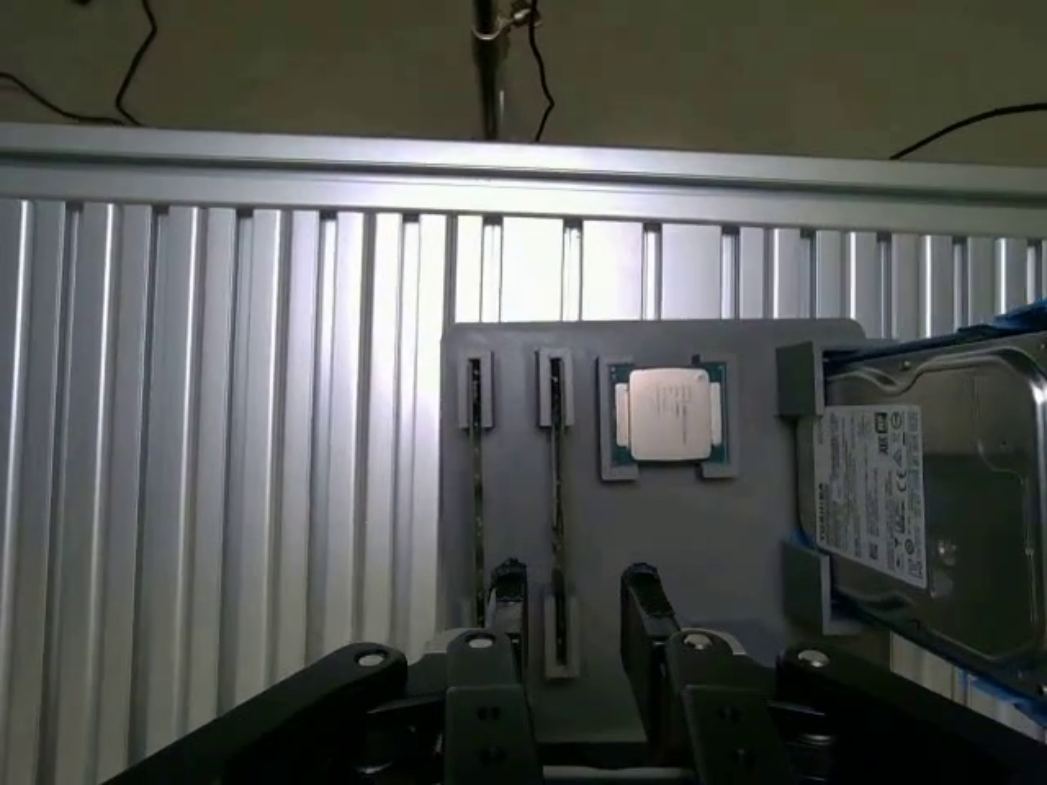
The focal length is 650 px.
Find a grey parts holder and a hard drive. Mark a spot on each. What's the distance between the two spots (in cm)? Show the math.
Grey parts holder: at (710, 535), depth ≈ 30.5 cm
Hard drive: at (921, 458), depth ≈ 21.2 cm
Gap in the image plane ≈ 6.2 cm
Depth gap = 30.5 - 21.2 = 9.3 cm
Straight-line distance = √(gap in the image plane² + depth gap²) = √(6.2² + 9.3²) = 11.2 cm
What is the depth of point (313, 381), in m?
0.310
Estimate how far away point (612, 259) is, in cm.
31.8
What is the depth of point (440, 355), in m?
0.311
